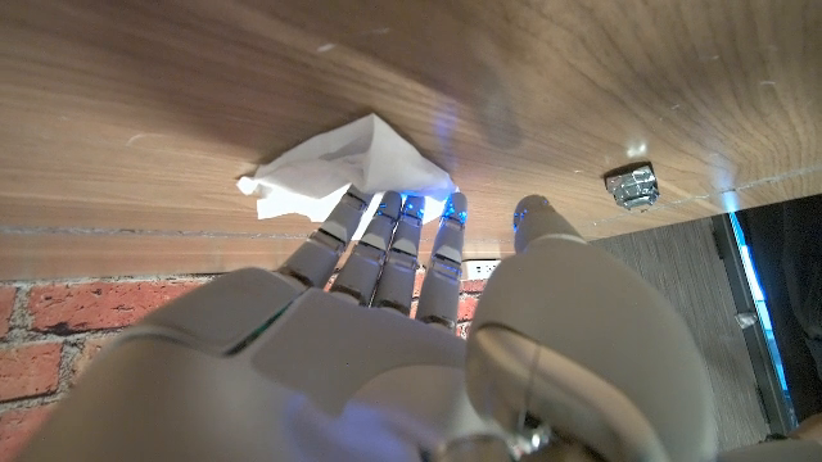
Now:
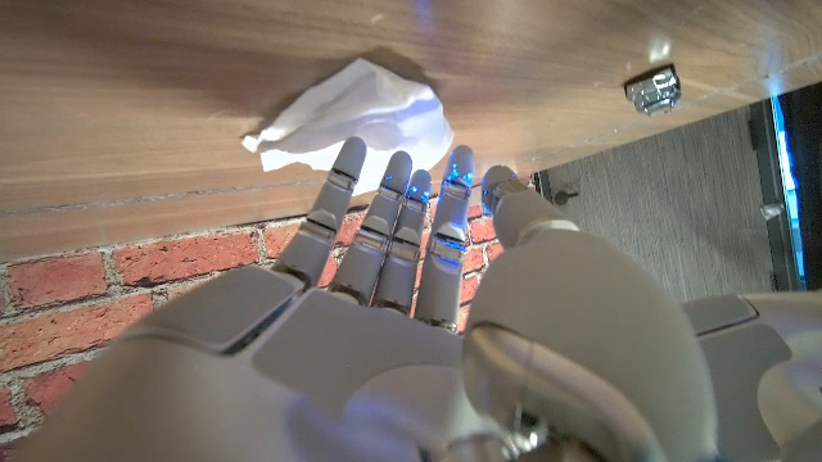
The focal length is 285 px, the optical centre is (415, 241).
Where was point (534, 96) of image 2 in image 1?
[514, 175]
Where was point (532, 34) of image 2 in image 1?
[509, 102]
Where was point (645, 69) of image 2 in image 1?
[624, 163]
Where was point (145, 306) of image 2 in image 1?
[50, 358]
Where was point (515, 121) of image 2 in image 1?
[496, 199]
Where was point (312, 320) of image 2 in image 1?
on the gripper
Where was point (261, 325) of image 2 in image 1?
on the gripper
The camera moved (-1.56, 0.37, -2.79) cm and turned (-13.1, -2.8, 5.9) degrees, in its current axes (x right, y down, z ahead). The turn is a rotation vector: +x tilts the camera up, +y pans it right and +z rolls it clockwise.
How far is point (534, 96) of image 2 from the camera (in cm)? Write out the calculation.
Match in image 1: (514, 175)
Lens distortion: small, but non-square pixels can throw off triangulation
Estimated depth ≈ 21.5 cm
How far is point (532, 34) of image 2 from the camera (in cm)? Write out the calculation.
Match in image 1: (509, 102)
Lens distortion: small, but non-square pixels can throw off triangulation
Estimated depth ≈ 13.4 cm
